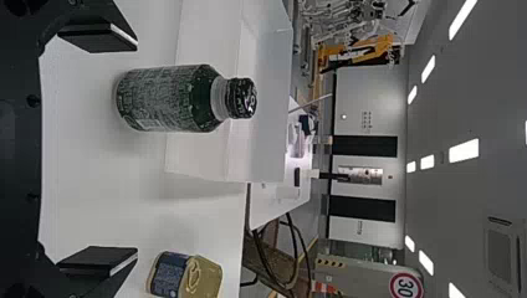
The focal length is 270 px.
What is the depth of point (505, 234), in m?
3.023
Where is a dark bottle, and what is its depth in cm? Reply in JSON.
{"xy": [163, 98], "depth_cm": 24.2}
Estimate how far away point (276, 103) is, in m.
0.595
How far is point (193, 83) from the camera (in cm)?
23.5
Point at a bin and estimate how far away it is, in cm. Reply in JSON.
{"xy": [205, 152], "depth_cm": 31.8}
